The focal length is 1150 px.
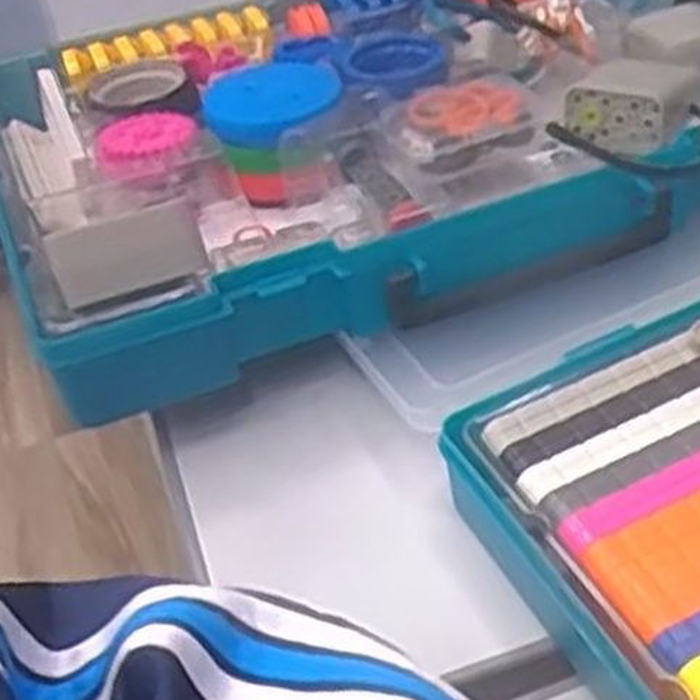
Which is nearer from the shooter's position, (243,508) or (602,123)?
(243,508)

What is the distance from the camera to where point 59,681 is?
29.4cm

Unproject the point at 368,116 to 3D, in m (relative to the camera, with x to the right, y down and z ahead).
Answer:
(0.009, -0.099, 0.502)

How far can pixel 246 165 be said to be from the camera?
505mm

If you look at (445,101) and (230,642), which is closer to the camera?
(230,642)

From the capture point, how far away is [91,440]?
133.1cm

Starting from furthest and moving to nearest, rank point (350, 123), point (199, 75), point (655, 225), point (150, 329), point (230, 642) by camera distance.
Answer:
point (199, 75) → point (350, 123) → point (655, 225) → point (150, 329) → point (230, 642)

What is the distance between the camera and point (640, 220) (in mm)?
445

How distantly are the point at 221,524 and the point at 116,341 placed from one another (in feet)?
0.258

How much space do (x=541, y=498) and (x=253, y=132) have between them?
0.760 ft

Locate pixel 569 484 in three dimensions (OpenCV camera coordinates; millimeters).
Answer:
(68, 42, 352)

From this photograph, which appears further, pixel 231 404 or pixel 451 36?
pixel 451 36

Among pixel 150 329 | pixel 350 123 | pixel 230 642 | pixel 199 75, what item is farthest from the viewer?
pixel 199 75

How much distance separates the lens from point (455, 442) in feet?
1.234

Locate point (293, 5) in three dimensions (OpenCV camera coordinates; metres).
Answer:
(-0.026, -0.173, 0.607)

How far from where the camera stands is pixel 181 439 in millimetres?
443

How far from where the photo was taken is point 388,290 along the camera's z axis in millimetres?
417

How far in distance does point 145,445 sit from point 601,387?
1.015 meters

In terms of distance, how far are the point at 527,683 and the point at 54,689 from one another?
14.1 centimetres

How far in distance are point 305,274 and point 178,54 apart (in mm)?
192

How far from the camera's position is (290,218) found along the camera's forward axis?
51.3cm

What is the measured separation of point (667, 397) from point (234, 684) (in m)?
0.175

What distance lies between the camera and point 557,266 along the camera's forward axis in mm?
442
